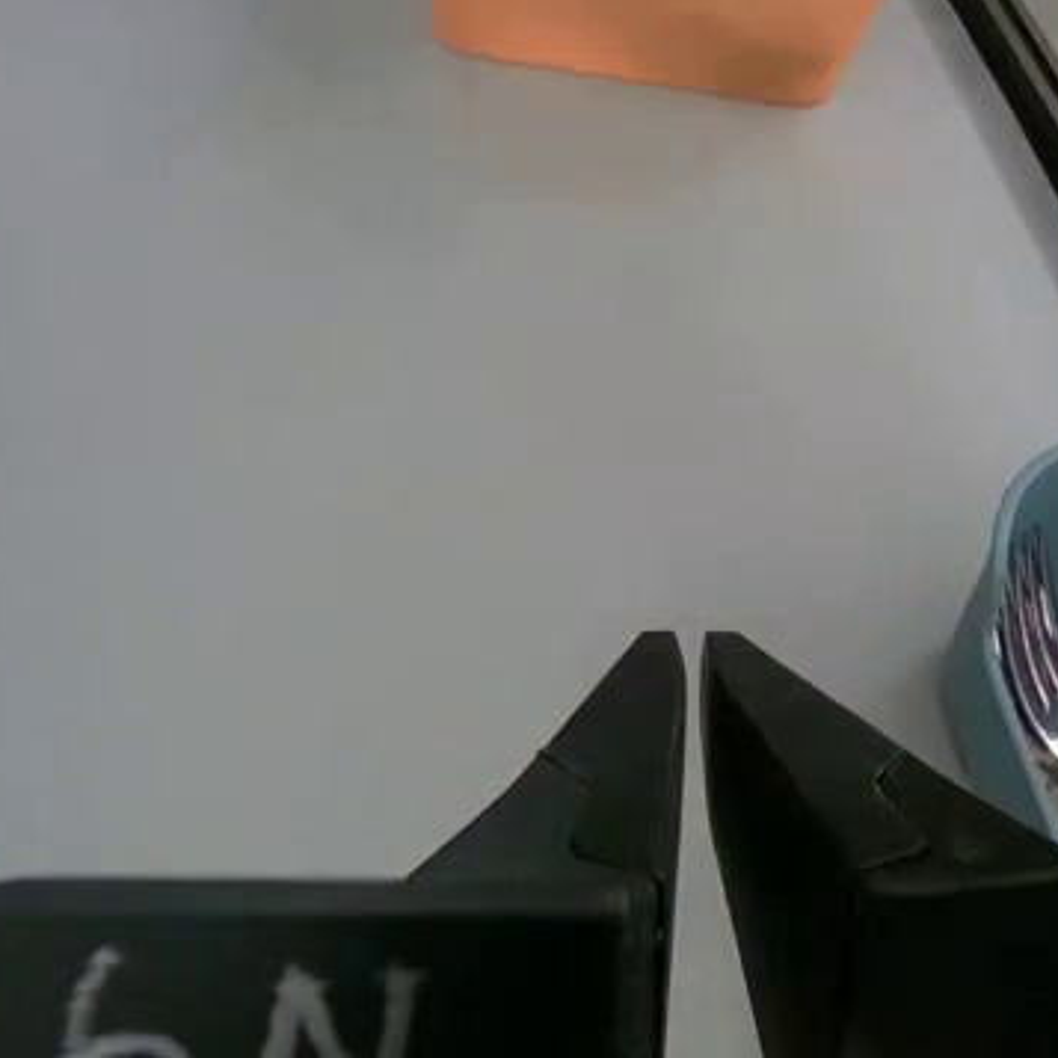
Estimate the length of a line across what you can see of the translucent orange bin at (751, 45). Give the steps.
Actual size: about 16.7 cm
Opposite edges: (451, 47), (854, 47)
Size in pixels = 854 - 451 = 403 px
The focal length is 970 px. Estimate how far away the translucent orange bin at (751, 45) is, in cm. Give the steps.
Distance = focal length * actual size / size in pixels = 970 * 16.7 / 403 = 40.2 cm
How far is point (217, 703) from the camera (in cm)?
25.5
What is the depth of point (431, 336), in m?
0.32
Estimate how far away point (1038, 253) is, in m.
0.37
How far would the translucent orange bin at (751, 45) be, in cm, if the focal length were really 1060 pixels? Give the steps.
Distance = focal length * actual size / size in pixels = 1060 * 16.7 / 403 = 43.9 cm
